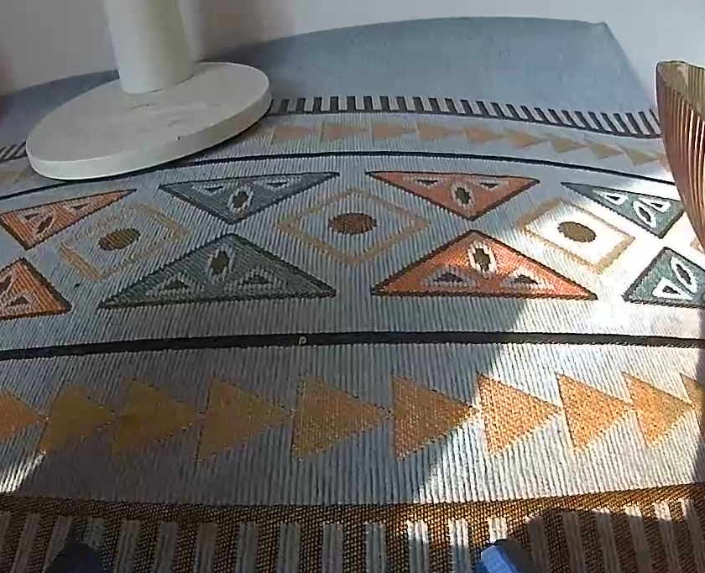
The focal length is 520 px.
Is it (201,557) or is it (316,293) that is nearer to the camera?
(201,557)

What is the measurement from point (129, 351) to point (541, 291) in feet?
0.489

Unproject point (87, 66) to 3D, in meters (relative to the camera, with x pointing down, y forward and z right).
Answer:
(-0.199, 0.370, -0.210)

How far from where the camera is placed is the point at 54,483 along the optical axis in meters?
0.122

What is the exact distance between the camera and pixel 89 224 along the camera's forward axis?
222 mm

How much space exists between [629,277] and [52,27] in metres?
0.438

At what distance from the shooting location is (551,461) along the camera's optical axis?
13.3 centimetres

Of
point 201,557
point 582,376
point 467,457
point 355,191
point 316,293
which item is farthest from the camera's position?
point 355,191

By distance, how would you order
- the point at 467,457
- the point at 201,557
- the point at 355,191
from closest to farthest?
the point at 201,557, the point at 467,457, the point at 355,191

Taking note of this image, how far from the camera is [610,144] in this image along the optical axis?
0.301m

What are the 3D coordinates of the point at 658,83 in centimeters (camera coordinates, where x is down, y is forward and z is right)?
(-9.1, 17.7, 12.7)

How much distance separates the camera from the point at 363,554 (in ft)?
0.367

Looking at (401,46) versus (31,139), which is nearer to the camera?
(31,139)

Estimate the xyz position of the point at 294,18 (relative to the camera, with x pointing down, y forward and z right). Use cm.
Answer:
(-21.2, 36.4, -3.7)

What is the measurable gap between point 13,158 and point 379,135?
0.805 ft

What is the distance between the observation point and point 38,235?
0.220 meters

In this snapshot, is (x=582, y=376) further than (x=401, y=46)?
No

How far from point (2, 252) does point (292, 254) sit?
0.146 meters

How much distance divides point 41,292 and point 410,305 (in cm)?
14.7

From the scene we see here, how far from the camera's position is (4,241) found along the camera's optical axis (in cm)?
21.9

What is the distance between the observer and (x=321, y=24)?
0.368 metres

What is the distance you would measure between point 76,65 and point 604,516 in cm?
46.2

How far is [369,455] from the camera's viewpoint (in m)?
0.133
